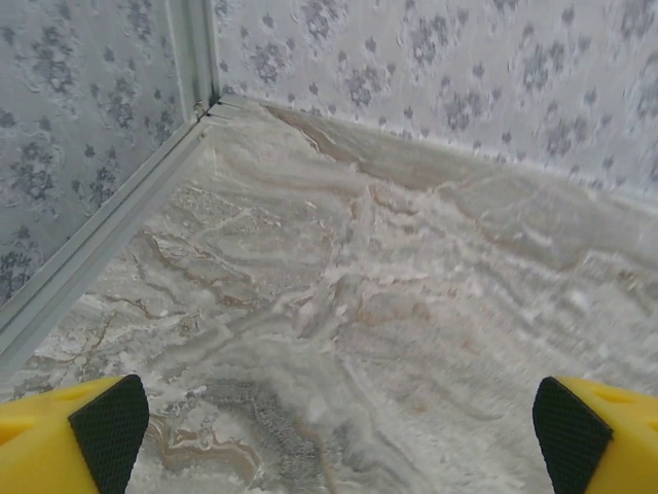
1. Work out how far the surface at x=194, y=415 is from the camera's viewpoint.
approx. 239 mm
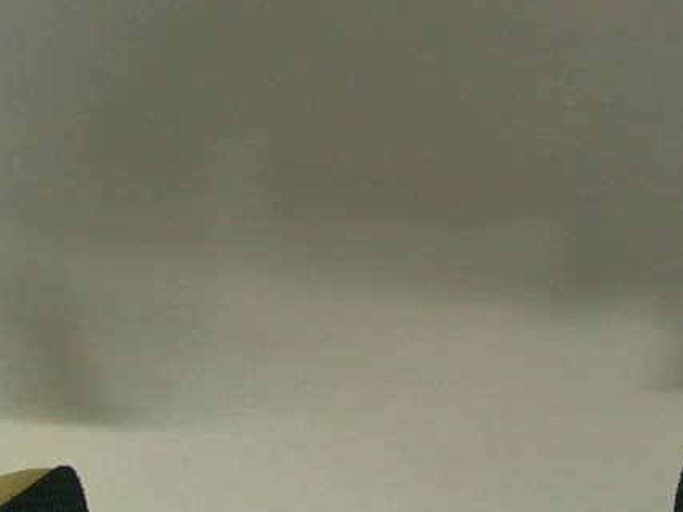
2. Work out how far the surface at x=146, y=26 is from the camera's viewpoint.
approx. 81 mm
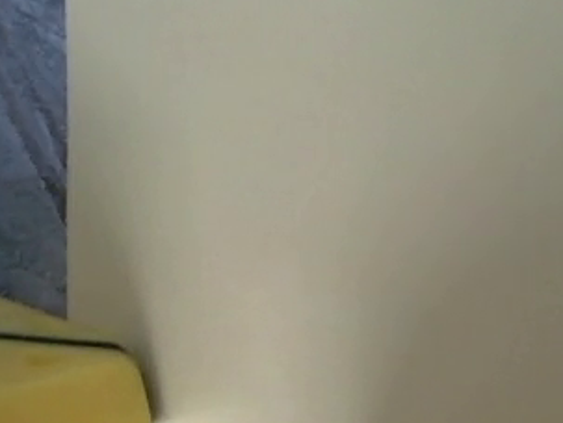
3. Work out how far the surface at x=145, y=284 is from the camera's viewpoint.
approx. 107 mm
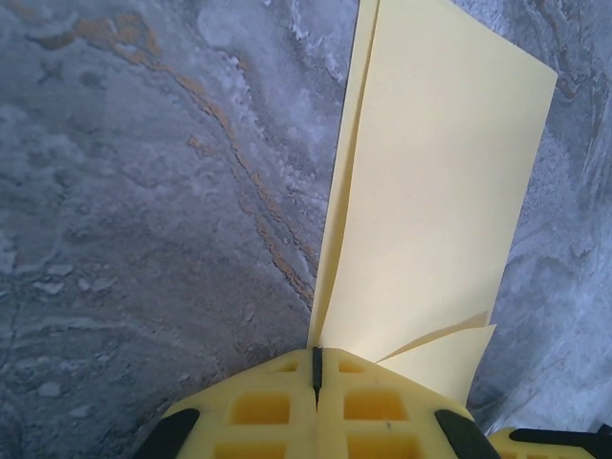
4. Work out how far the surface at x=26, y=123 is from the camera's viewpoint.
approx. 49 mm
